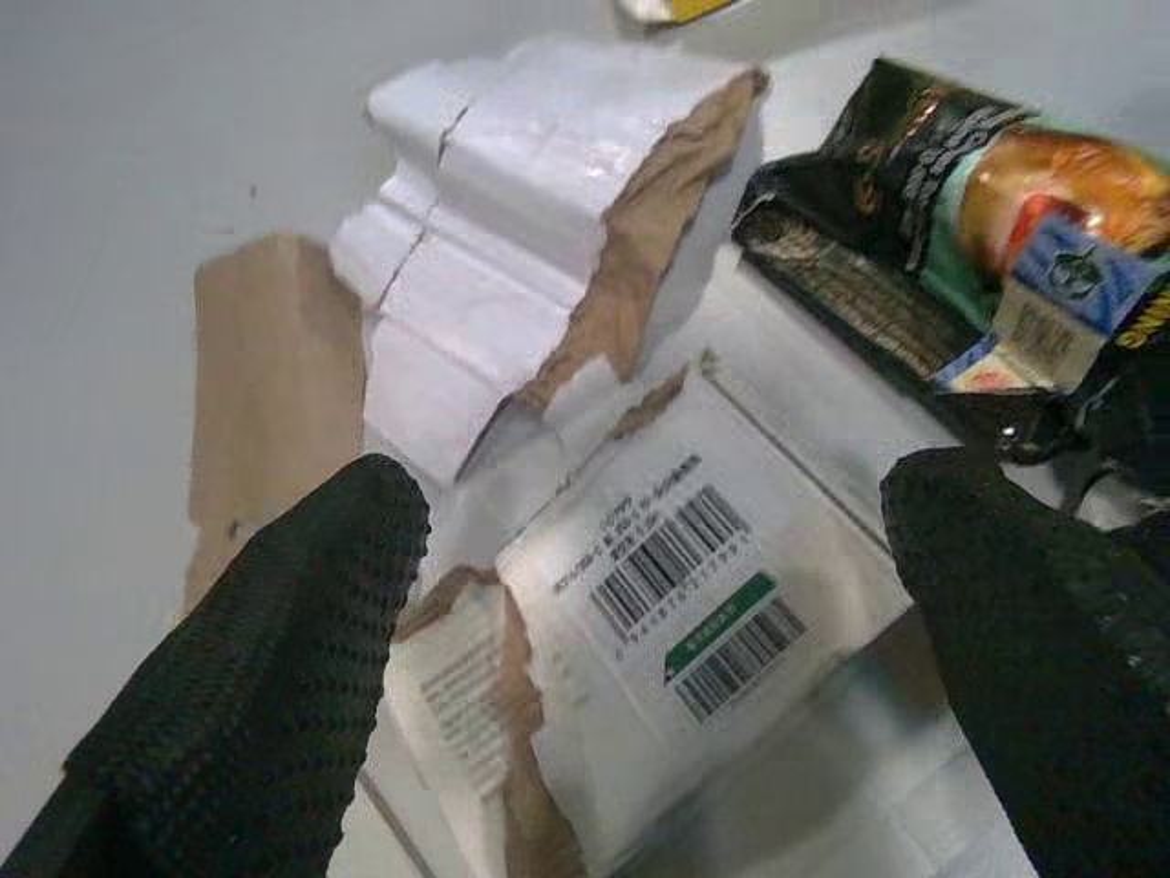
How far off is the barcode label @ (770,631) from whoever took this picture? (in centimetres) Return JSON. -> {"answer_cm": 13.6}
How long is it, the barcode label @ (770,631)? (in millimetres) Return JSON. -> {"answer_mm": 26}
